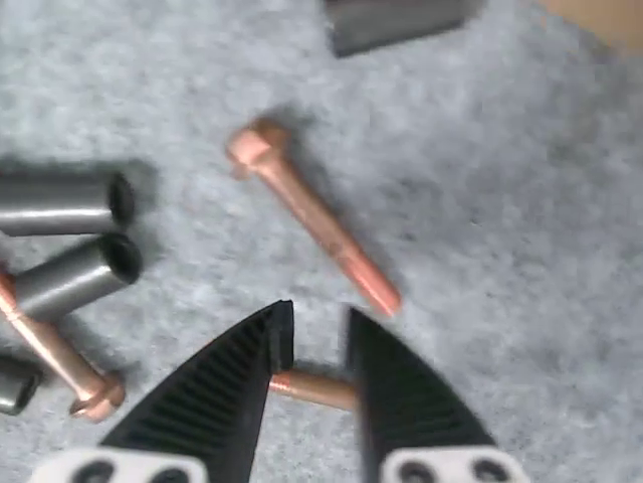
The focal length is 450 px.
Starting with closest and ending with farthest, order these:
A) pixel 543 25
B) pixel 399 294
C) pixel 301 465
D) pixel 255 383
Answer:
pixel 255 383, pixel 543 25, pixel 399 294, pixel 301 465

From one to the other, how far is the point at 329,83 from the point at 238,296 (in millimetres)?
77

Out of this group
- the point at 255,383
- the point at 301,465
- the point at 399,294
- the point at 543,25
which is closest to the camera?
the point at 255,383

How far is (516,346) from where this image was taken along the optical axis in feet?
0.54

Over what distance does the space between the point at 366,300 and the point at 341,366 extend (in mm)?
30

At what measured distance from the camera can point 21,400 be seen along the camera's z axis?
6.24 inches

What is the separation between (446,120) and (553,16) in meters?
0.04

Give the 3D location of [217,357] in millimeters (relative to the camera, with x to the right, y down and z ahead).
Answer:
(-26, 26, 103)

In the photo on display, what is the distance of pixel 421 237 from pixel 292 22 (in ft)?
0.25

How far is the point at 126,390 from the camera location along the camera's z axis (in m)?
0.17

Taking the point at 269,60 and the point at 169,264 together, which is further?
the point at 169,264

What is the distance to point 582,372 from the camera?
0.559ft

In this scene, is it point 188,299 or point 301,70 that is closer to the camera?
point 301,70

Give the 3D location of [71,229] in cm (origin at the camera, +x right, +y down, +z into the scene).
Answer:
(-7.5, -0.3, 13.1)

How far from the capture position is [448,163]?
0.14m

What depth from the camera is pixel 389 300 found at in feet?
0.48

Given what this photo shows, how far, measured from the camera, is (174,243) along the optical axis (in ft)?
0.49

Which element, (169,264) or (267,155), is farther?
(169,264)

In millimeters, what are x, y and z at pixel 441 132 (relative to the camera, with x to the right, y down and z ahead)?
(33, -33, 136)

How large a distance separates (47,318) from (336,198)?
0.324 feet

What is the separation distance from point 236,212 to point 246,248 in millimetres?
13

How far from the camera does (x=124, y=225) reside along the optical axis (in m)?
0.14

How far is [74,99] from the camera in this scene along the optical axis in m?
0.13
